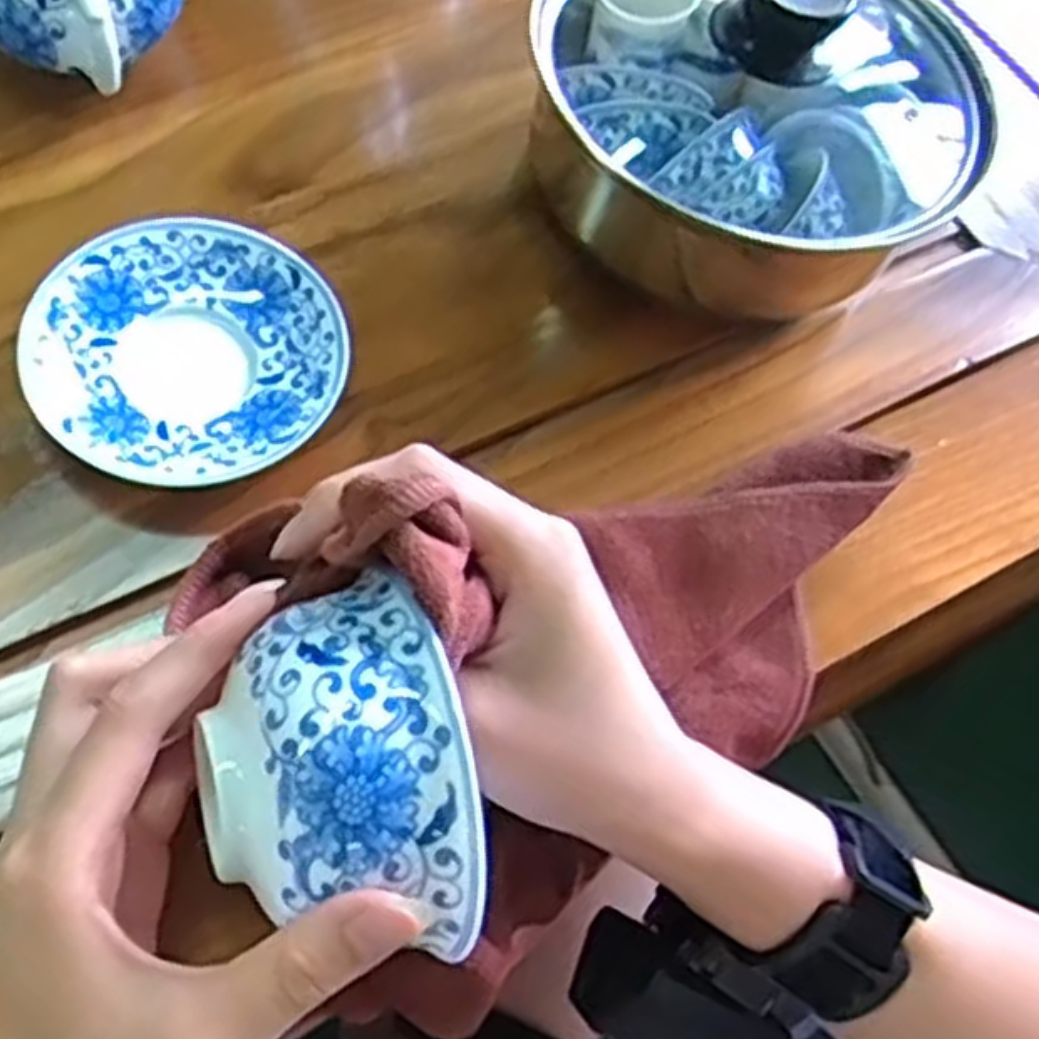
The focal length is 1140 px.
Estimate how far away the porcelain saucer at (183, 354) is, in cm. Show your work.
Edge pixels: (15, 351), (351, 351)
True size ≈ 11.2 cm
Size in pixels = 351 - 15 = 336 px
Depth = focal length × true size / size in pixels = 1140 × 11.2 / 336 = 38.0 cm
